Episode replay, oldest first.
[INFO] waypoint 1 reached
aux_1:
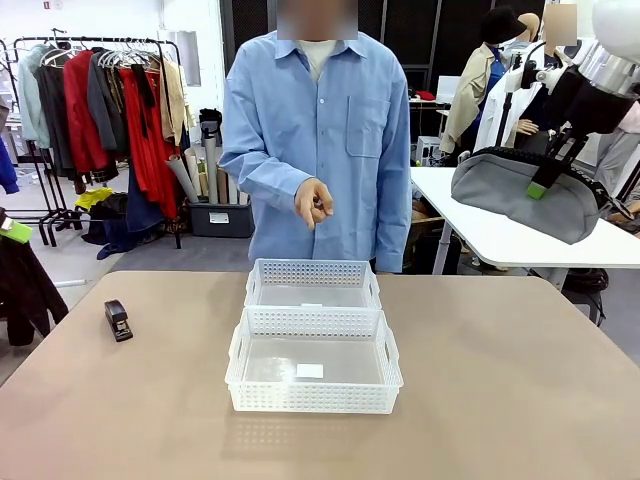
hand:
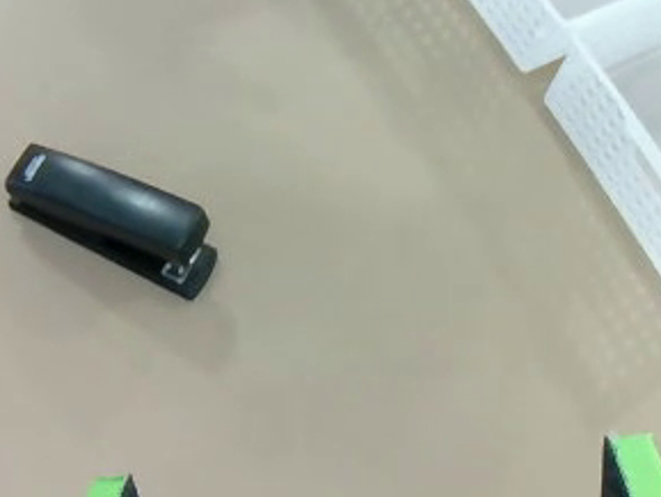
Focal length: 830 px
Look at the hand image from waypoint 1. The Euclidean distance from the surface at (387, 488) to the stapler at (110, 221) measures 0.204 metres.
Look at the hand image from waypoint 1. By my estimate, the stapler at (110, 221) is 0.404 metres from the camera.
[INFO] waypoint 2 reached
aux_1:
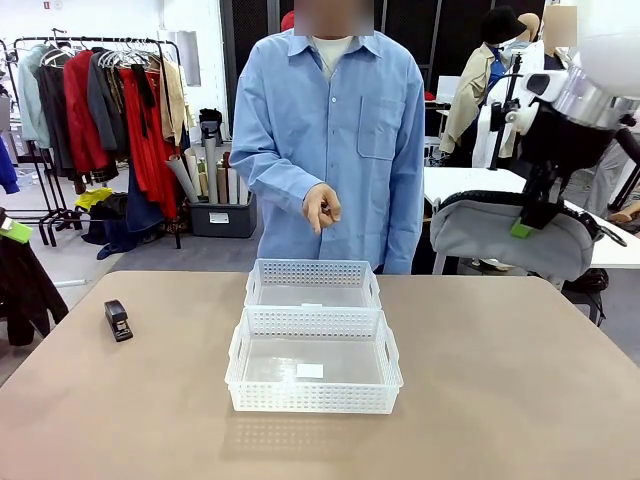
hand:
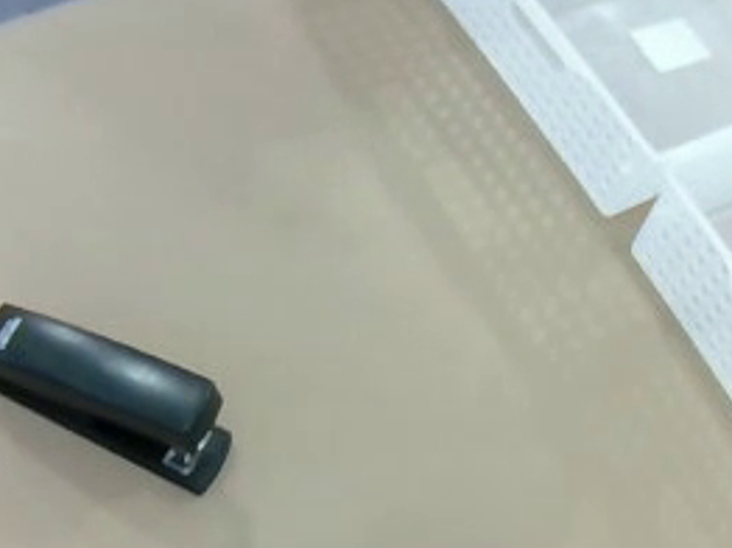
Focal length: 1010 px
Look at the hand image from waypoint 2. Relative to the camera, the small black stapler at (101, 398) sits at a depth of 0.401 metres.
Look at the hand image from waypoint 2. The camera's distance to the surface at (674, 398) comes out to 0.517 metres.
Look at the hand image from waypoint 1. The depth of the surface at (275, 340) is 0.455 metres.
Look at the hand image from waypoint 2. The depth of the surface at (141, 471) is 0.444 metres.
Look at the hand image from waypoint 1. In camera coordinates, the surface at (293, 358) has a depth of 0.454 metres.
